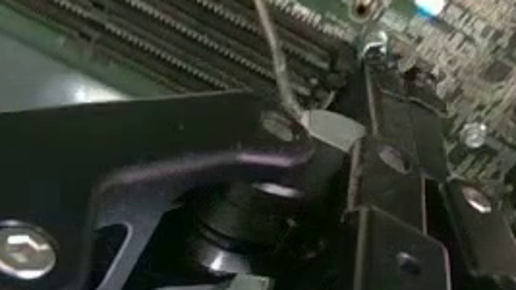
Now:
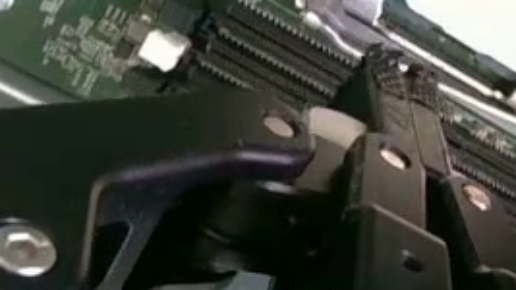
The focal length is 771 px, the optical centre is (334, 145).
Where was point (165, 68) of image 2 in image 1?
out of view
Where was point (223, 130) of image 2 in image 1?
on the gripper
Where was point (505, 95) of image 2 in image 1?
out of view
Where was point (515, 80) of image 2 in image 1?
out of view
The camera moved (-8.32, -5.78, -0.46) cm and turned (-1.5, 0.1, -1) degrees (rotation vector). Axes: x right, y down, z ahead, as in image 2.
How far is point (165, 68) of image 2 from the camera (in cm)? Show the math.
Same point in image 1: out of view, so can't triangulate
Depth by eye ≈ 17.4 cm
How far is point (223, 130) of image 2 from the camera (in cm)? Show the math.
Same point in image 1: it moves with the camera, so can't triangulate
Depth by eye ≈ 10.2 cm
